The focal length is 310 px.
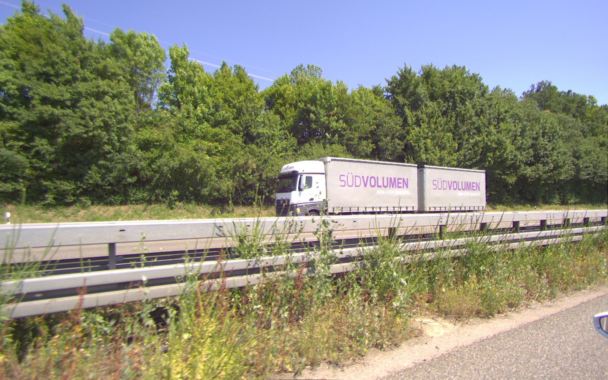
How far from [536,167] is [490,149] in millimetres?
10643

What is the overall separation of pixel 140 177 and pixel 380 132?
85.1ft

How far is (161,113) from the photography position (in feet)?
83.3

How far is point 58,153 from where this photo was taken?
788 inches

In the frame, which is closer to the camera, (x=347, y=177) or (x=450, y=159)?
(x=347, y=177)

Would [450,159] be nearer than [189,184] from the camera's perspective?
No

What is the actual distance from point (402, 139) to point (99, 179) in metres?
30.0

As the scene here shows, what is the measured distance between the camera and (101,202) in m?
22.2

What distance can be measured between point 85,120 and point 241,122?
12951mm

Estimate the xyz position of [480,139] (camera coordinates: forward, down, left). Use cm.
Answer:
(4178, -676, -2331)

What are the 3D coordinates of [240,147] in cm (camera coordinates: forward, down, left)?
(2983, -411, 627)

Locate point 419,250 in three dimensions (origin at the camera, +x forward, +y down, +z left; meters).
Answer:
(4.85, 0.86, -1.76)

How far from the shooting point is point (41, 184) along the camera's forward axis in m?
20.3

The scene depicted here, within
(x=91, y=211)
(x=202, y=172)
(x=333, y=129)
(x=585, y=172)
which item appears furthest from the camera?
(x=585, y=172)

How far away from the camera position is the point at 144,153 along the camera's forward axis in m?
23.0

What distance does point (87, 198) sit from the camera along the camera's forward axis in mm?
21584

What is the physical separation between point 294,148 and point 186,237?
31469 mm

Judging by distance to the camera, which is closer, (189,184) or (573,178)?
(189,184)

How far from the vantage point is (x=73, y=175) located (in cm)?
2113

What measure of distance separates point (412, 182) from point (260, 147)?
44.3 ft

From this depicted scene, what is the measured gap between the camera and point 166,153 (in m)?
23.9

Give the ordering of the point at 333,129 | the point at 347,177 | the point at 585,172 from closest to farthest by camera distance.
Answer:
1. the point at 347,177
2. the point at 333,129
3. the point at 585,172

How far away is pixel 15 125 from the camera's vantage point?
19.6 metres
